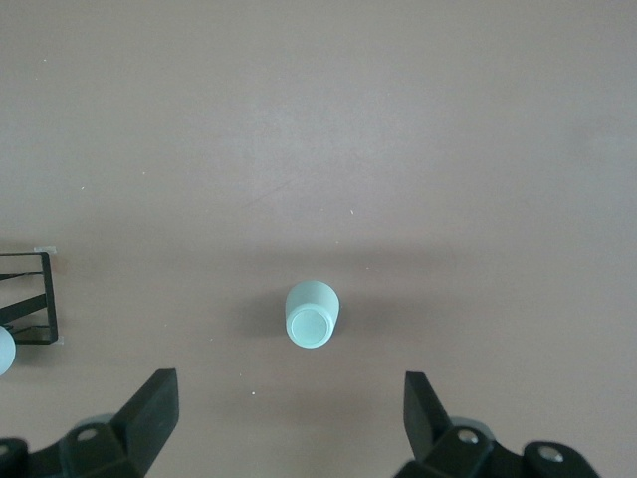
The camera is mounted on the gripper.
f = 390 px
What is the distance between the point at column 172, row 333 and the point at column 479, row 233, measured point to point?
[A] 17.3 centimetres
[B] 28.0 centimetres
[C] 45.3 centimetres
[C]
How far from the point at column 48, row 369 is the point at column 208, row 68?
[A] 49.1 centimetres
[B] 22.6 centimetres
[A]
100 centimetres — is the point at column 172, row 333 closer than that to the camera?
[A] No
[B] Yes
[B]
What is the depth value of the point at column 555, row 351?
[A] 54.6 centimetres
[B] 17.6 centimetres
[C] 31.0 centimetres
[A]
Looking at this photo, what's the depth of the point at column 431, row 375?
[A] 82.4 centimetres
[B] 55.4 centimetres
[B]
